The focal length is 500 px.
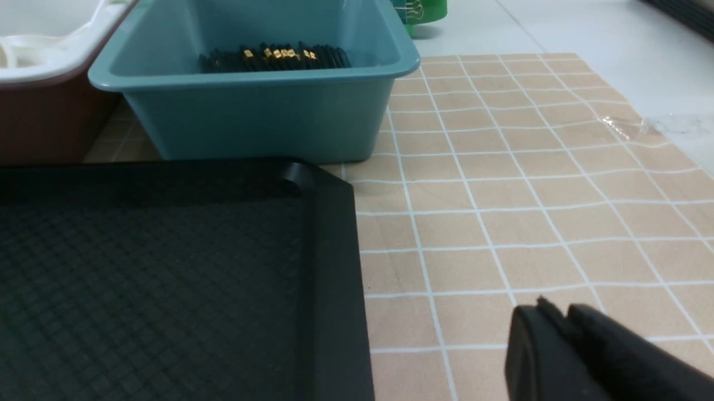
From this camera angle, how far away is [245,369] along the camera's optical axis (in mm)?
260

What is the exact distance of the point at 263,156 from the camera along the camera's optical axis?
397 millimetres

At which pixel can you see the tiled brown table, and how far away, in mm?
[530, 195], 387 mm

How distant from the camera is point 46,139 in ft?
1.230

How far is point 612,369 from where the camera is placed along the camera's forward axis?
0.083 m

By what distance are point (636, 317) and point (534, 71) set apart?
14.01 inches

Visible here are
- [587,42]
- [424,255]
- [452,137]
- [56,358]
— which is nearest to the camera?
[56,358]

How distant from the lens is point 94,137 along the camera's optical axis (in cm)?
42.8

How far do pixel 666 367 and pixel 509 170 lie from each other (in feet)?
1.134

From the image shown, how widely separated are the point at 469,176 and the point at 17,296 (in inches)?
12.45

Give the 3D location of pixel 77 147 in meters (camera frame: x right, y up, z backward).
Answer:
(-0.224, 0.048, -0.392)

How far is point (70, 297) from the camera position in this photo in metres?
0.295

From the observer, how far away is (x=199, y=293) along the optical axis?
300mm

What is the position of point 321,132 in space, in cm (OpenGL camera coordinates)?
(-3.5, 5.9, -38.5)

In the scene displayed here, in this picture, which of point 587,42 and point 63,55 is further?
point 587,42

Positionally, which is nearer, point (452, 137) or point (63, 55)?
point (63, 55)

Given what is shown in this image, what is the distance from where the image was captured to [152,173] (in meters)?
0.379

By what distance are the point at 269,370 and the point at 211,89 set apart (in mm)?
187
